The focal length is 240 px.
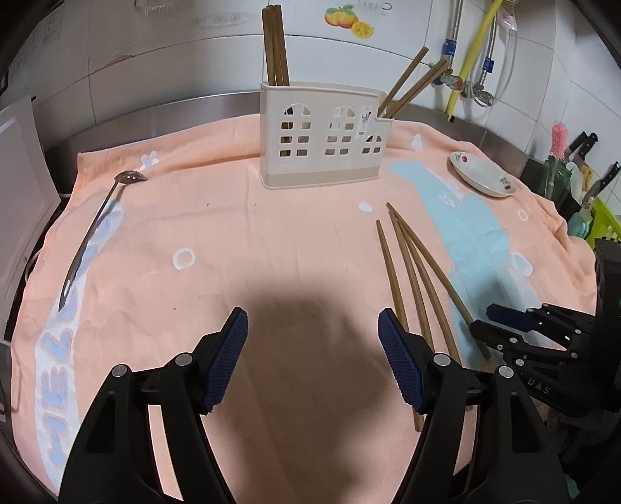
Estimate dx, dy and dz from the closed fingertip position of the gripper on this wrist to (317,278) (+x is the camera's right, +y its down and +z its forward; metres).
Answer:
(0.005, -0.009, 0.092)

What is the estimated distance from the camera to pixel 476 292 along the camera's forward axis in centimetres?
22.9

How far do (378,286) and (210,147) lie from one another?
0.33 m

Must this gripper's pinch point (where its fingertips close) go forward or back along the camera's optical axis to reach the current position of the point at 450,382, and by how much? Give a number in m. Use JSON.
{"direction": "back", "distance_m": 0.071}

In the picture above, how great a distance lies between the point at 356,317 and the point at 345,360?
0.04m

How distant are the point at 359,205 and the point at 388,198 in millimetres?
56

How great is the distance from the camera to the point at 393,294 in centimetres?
21.8

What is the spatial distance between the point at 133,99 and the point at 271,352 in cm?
45.1

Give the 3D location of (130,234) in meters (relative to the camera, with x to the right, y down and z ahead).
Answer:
(-0.213, -0.019, 0.221)

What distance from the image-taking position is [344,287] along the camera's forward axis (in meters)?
0.22

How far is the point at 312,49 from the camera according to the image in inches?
12.19

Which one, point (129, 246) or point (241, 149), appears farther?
point (241, 149)

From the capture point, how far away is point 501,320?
0.18 m

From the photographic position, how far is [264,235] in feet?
0.83

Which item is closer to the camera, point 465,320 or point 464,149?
point 465,320

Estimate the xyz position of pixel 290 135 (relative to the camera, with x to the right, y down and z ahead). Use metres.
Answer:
(-0.027, -0.141, 0.270)

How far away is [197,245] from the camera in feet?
0.76

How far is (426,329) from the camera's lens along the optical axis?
0.19 metres

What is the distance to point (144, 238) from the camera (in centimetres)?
22.3

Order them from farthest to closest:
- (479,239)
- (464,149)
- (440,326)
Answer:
(464,149)
(479,239)
(440,326)

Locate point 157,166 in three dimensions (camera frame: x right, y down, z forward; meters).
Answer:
(-0.256, -0.139, 0.318)

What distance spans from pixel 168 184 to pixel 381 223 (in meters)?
0.31

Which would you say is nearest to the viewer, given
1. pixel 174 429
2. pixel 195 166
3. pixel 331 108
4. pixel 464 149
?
pixel 174 429

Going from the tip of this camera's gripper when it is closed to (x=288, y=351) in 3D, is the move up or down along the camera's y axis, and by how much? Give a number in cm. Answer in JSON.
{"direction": "down", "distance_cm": 4.2}

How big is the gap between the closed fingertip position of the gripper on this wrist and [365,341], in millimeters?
79

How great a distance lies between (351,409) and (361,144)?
319 mm

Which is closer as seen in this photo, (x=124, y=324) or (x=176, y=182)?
(x=124, y=324)
